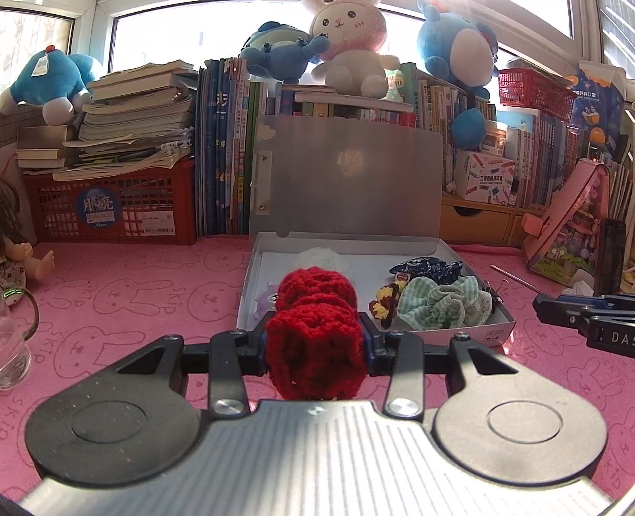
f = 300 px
Q1. Give me the depth of the spot at (536, 326). Round it.
A1. 32 cm

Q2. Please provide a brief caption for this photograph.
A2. Gripper holding a red crocheted item before an open box

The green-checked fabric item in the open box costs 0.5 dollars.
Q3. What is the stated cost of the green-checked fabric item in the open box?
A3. The green-checked fabric item costs 0.5 dollars.

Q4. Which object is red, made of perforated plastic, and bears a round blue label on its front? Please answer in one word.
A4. Crate

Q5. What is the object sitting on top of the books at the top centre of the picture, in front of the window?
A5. It is a pink and white plush rabbit.

